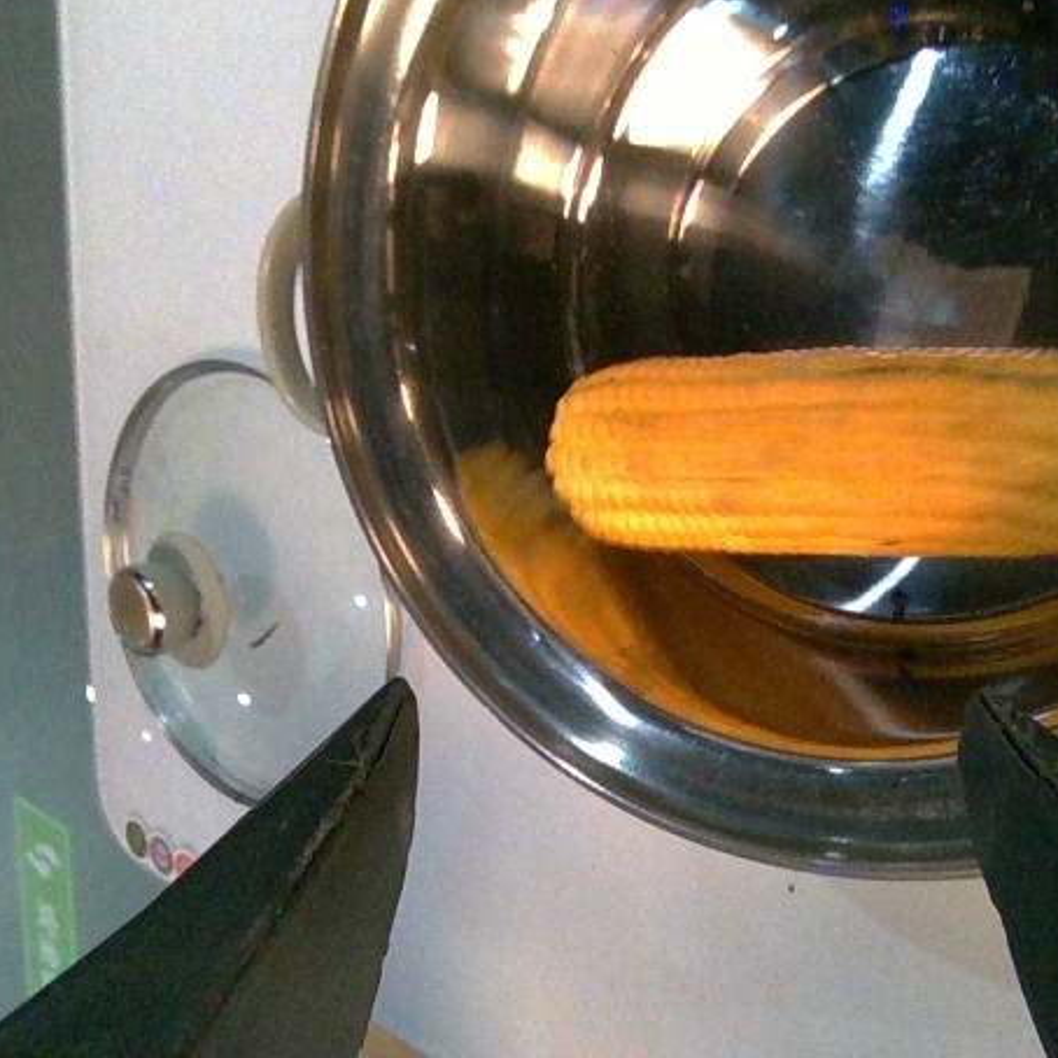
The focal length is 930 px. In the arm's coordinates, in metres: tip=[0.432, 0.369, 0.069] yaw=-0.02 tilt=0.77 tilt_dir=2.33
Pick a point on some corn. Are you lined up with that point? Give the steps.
Corn: at (830, 450)
Going straight down, the gripper lands at: (1002, 598)
Error right in the image ≈ -0.025 m
Error up in the image ≈ 0.036 m
Image right, in the arm's axes = (cos(yaw), sin(yaw)) = (cos(-0.02), sin(-0.02)) = (1.000, -0.020)
Image up, in the arm's axes = (-sin(yaw), cos(yaw)) = (0.020, 1.000)
Move = error right · image right + error up · image up = -0.025 · (1.000, -0.020) + 0.036 · (0.020, 1.000) = (-0.024, 0.036) m
Goal = tip + move = (0.432, 0.369) + (-0.024, 0.036) = (0.408, 0.405) m
Length of the move = √((-0.024)² + 0.036²) = 0.043 m
Lined up (within 0.02 m)? 0.043 ≥ 0.02, so no
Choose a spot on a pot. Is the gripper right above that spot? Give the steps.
Pot: at (597, 150)
Going straight down, the gripper lands at: (1002, 598)
Error right in the image ≈ -0.107 m
Error up in the image ≈ 0.126 m
Image right, in the arm's axes = (cos(yaw), sin(yaw)) = (cos(-0.02), sin(-0.02)) = (1.000, -0.020)
Image up, in the arm's axes = (-sin(yaw), cos(yaw)) = (0.020, 1.000)
Move = error right · image right + error up · image up = -0.107 · (1.000, -0.020) + 0.126 · (0.020, 1.000) = (-0.104, 0.128) m
Goal = tip + move = (0.432, 0.369) + (-0.104, 0.128) = (0.328, 0.497) m
Length of the move = √((-0.104)² + 0.128²) = 0.165 m
Lined up (within 0.02 m)? 0.165 ≥ 0.02, so no
